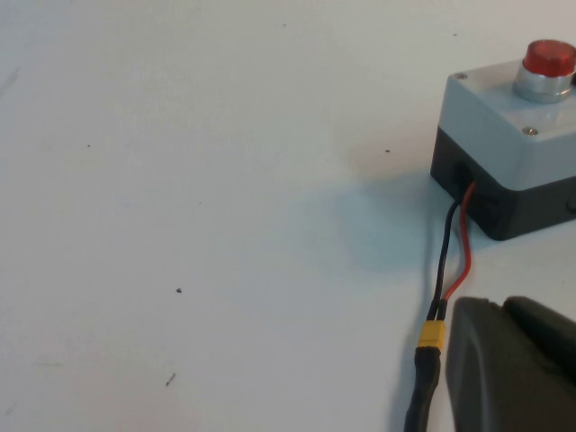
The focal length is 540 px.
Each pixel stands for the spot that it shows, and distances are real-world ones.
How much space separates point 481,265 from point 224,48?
0.320m

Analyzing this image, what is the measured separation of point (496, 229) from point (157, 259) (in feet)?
0.611

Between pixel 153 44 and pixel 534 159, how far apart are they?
0.373m

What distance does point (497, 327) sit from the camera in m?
0.099

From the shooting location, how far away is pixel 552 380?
8.2 centimetres

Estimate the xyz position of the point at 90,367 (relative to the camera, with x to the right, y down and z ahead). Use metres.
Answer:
(-0.089, 0.067, 0.256)

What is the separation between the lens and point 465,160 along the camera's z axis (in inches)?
11.96

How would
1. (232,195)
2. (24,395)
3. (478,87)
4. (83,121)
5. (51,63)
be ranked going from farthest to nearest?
(51,63) > (83,121) > (232,195) > (478,87) > (24,395)

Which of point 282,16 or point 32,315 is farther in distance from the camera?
point 282,16

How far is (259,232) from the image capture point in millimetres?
317

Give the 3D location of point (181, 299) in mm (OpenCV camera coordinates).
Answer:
(-52, 40, 283)

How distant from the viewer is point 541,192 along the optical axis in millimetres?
280

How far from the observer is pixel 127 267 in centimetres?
30.3

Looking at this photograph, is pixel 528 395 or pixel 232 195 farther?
pixel 232 195

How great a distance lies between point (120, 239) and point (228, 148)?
10.4cm

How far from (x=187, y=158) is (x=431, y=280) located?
185 mm

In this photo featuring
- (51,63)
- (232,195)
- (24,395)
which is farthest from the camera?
(51,63)

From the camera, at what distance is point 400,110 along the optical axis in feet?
1.328

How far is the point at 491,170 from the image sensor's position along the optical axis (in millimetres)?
284

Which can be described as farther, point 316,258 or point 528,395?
point 316,258

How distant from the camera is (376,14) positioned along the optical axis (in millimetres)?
530

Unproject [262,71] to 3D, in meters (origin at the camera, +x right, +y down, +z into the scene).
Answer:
(-0.017, -0.129, 0.463)

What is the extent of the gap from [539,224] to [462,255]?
4.6 centimetres
